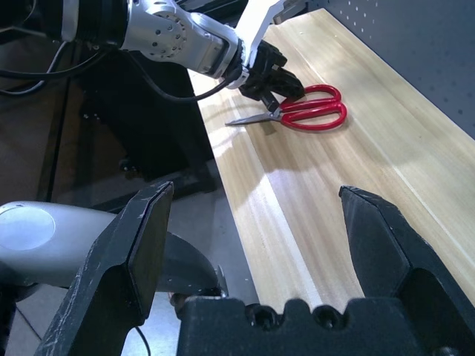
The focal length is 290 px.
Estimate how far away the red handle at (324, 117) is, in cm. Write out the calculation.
Actual span ≈ 7.8 cm
Opposite edges: (287, 126), (347, 112)
Span in pixels = √((347 − 287)² + (126 − 112)²) = 62 px
Depth = focal length × actual span / span in pixels = 290 × 7.8 / 62 = 36.5 cm
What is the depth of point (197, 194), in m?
1.140
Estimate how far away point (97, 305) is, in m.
0.070
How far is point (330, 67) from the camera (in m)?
0.461
